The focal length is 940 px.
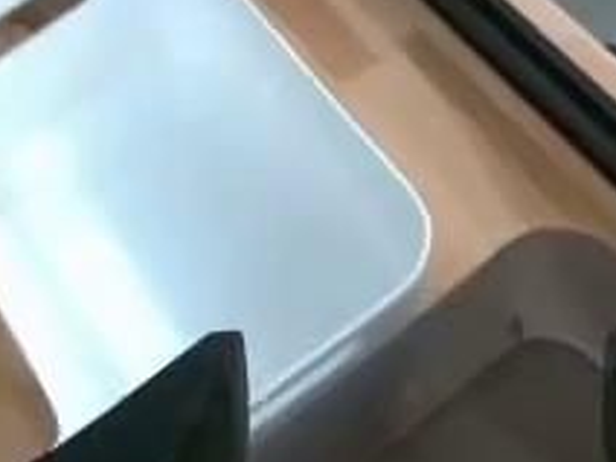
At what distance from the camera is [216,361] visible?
0.328ft

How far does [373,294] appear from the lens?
14.68 inches

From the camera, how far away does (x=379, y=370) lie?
36.1cm

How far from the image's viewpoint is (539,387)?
34.6 cm

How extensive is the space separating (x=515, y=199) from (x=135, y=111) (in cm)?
16.8

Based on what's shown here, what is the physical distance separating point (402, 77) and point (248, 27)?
79 mm

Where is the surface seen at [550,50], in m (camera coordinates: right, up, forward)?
(0.097, 0.072, 0.373)

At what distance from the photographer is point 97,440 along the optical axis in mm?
80

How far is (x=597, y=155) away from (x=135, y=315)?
0.19 meters

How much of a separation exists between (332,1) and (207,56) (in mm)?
62

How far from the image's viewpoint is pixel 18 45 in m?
0.39

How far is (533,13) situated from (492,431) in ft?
0.56

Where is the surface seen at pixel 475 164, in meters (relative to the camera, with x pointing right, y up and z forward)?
(0.068, 0.027, 0.382)

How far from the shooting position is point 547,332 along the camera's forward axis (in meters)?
0.35

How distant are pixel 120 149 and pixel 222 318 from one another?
9.0cm

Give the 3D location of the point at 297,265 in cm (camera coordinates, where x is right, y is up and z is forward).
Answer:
(-0.4, -1.4, 38.1)

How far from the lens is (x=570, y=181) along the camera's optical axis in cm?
36.9

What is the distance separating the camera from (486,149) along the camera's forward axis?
1.254 ft
